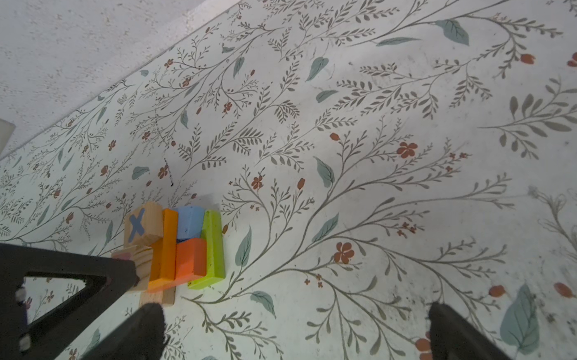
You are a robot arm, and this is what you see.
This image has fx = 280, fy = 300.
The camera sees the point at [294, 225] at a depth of 9 inches.
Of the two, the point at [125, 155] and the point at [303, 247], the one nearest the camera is the point at [303, 247].
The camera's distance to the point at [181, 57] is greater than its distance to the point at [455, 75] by 8 inches.
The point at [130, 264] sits 8 inches from the camera.
